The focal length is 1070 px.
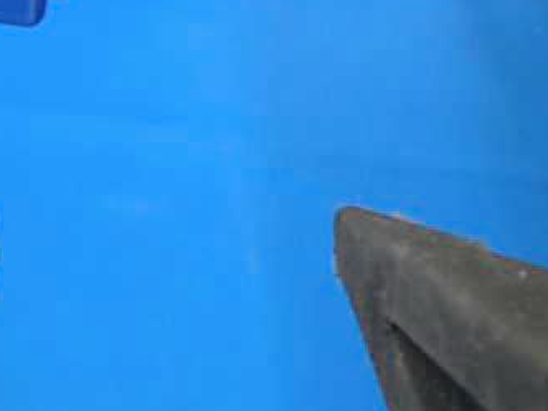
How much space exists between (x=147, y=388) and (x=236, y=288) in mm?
76

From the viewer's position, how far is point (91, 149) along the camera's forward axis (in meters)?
0.561

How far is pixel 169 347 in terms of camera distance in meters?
0.479

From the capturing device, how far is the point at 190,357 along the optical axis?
0.478 metres

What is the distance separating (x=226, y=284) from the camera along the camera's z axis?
514 millimetres

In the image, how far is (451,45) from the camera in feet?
2.278

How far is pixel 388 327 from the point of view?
0.451 ft

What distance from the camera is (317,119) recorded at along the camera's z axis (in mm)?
615

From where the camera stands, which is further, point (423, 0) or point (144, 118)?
point (423, 0)

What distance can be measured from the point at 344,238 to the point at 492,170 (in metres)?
0.473

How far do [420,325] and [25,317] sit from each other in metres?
0.371

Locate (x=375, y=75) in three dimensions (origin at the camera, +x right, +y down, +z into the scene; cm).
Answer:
(6.1, -7.9, 65.6)

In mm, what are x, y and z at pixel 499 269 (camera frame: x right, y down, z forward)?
(24, 7, 119)

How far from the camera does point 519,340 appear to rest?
0.318 feet

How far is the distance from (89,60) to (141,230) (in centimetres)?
13.6

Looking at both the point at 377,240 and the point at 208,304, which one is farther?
the point at 208,304

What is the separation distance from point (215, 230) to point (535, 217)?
7.07 inches

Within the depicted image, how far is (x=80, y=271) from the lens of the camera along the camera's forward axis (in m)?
0.499

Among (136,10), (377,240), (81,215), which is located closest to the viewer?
(377,240)

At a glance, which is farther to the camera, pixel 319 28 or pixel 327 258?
pixel 319 28

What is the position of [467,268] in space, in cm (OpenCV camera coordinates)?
(2.1, 0.7, 11.9)

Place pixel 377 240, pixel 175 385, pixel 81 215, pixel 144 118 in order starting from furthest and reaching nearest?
pixel 144 118, pixel 81 215, pixel 175 385, pixel 377 240

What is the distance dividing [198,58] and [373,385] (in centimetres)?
23.8
